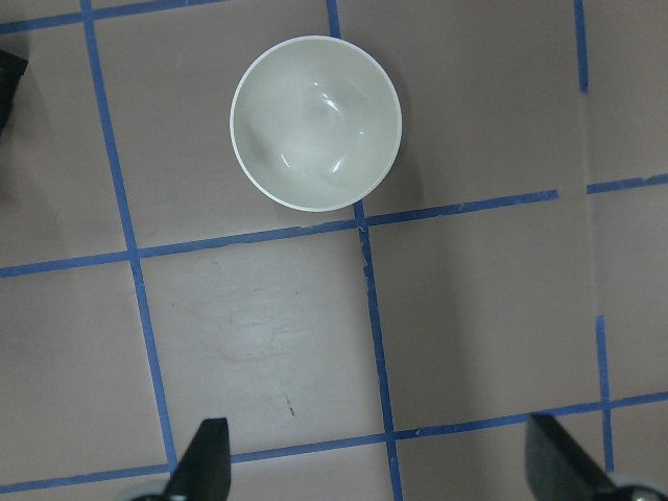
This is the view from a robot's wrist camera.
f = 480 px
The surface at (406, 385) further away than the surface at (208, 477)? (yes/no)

Yes.

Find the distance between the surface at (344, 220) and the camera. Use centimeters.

50.6 cm.

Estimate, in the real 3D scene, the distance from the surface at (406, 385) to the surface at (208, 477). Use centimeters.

42.7 cm.

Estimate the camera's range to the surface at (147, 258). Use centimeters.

50.4 cm.

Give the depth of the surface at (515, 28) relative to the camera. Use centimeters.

48.3 cm.

